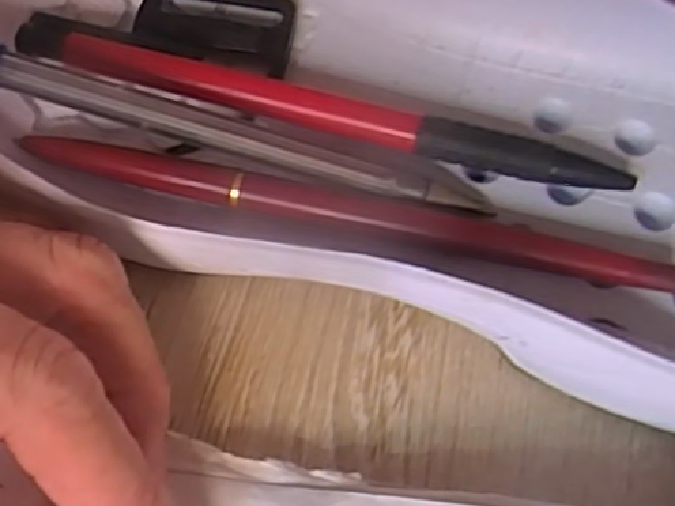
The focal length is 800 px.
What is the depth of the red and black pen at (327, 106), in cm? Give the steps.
Edge pixels: (19, 28), (632, 188)
Actual size across the view ≈ 14.2 cm
Apparent size = √((632 - 19)² + (188 - 28)²) = 634 px
Depth = focal length · actual size / apparent size = 800 · 14.2 / 634 = 17.9 cm
